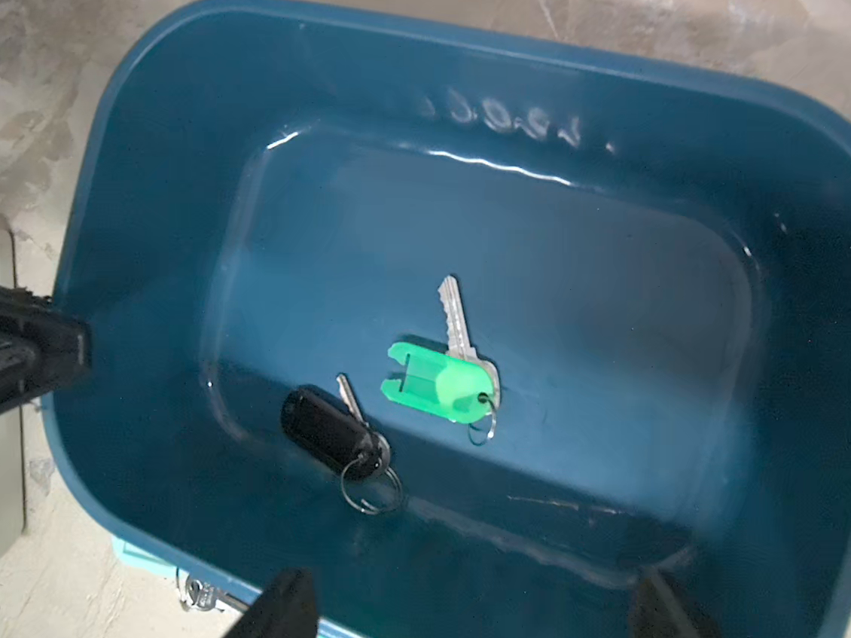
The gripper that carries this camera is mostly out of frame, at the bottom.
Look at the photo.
**What's the lateral misalignment of the green-tagged key relative to the jaws? Answer in a sentence.**
Compared with the fingertips, the green-tagged key sits off to the side by 1.3 cm to the left.

**How far forward of the tool tip is the green-tagged key, along the tool axis? Answer in a sentence.**
Projected onto the approach axis, the distance from the fingertips to the green-tagged key comes to 10.7 cm.

